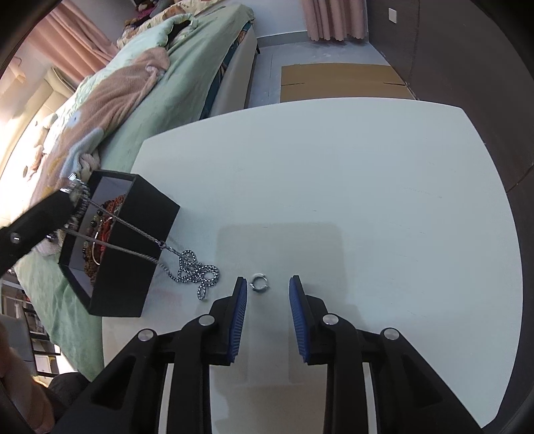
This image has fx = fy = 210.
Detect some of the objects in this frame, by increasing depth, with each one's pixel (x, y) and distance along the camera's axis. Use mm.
- black box: [120, 288], 130 mm
- brown cardboard sheet: [299, 82], 857 mm

